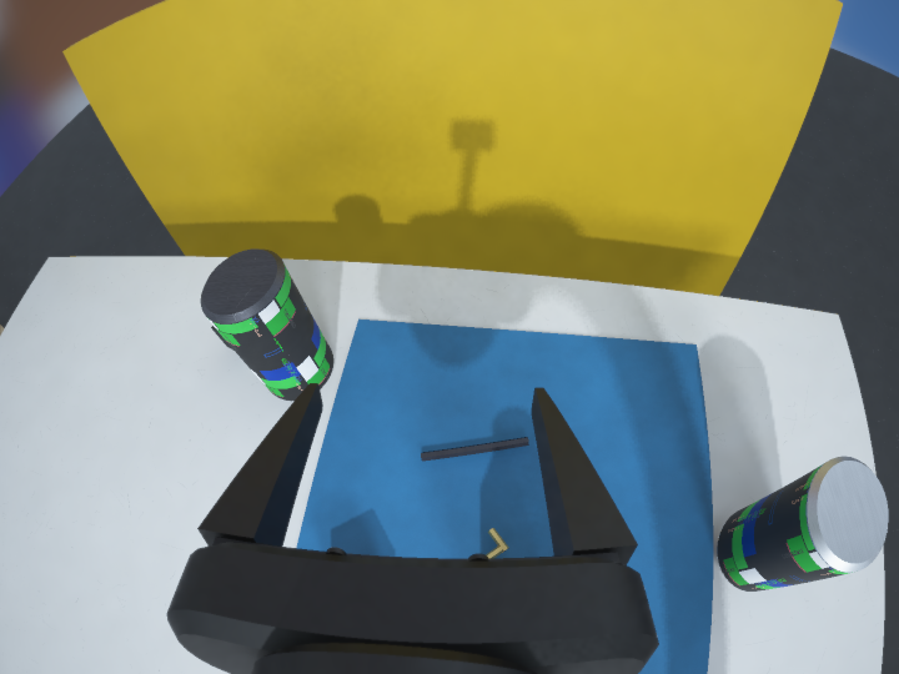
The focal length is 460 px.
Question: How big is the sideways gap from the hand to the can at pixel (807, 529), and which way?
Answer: Right by 19.2 cm.

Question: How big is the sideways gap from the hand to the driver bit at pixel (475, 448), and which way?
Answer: Right by 2.7 cm.

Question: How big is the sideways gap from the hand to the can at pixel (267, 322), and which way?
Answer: Left by 11.1 cm.

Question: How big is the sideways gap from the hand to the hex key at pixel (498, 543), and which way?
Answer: Right by 4.2 cm.

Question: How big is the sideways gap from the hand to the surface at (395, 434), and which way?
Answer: Left by 3.4 cm.

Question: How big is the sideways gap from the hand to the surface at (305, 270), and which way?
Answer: Left by 14.3 cm.

